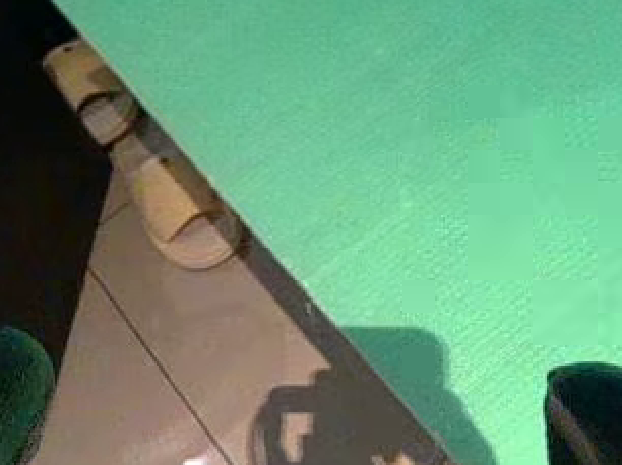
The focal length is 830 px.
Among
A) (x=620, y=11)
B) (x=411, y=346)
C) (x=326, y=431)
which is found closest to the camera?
(x=411, y=346)

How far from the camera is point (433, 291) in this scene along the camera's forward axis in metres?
0.263

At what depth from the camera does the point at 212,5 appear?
1.086ft

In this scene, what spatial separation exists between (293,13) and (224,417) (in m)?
0.560

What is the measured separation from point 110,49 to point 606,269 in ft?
0.654

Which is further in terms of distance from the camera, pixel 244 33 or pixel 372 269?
pixel 244 33

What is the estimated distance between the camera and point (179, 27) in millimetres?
328

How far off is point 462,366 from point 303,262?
0.200 ft

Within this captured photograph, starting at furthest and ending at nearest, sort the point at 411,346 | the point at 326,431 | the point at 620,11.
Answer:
1. the point at 326,431
2. the point at 620,11
3. the point at 411,346

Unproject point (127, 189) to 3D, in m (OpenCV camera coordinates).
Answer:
(-0.210, -0.048, 0.941)

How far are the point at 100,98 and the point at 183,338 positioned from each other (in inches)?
11.46

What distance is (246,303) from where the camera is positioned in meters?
0.860

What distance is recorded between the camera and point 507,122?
11.32 inches

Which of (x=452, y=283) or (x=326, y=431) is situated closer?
(x=452, y=283)

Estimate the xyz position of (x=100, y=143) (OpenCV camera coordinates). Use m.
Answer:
(-0.235, -0.099, 0.918)

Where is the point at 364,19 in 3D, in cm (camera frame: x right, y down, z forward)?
(1.9, -7.7, 31.6)

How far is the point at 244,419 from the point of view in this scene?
80.6cm

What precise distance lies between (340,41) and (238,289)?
1.886 ft

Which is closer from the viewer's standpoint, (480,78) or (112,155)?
(480,78)

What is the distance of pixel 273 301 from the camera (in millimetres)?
857

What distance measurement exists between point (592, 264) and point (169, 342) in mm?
642

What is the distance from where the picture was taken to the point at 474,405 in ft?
0.802

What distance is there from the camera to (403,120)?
0.294 m
